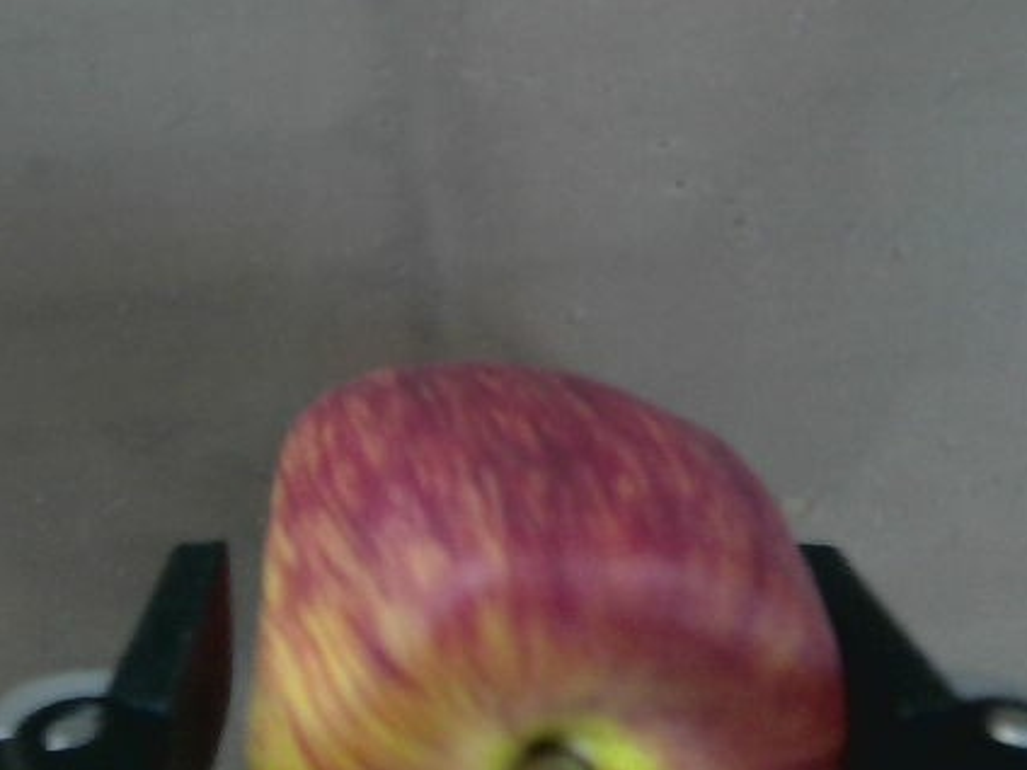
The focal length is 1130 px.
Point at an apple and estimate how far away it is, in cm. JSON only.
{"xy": [538, 596], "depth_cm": 10.4}
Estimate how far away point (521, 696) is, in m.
0.10
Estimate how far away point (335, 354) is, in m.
0.16
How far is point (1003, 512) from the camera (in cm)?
16.6
